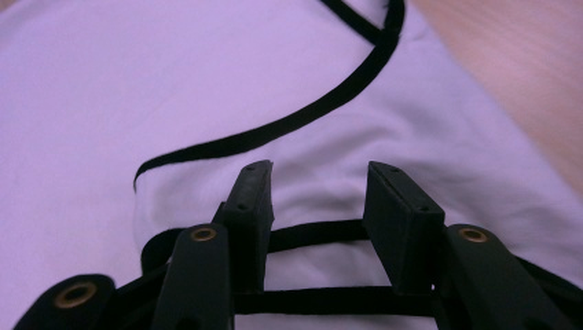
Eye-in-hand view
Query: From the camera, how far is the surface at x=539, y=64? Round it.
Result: Maybe 0.15 metres.
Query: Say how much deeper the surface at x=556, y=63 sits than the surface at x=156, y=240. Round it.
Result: About 0.05 metres further away.
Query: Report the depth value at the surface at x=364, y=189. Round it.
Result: Roughly 0.10 metres from the viewpoint.
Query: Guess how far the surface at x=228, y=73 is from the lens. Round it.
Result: Estimated at 0.16 metres.
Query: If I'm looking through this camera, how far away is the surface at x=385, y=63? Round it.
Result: Approximately 0.15 metres.
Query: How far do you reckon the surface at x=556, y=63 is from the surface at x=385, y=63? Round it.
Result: Estimated: 0.09 metres.
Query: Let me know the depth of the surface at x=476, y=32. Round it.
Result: The depth is 0.16 metres.
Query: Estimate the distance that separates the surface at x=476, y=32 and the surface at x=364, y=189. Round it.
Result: Just about 0.13 metres.
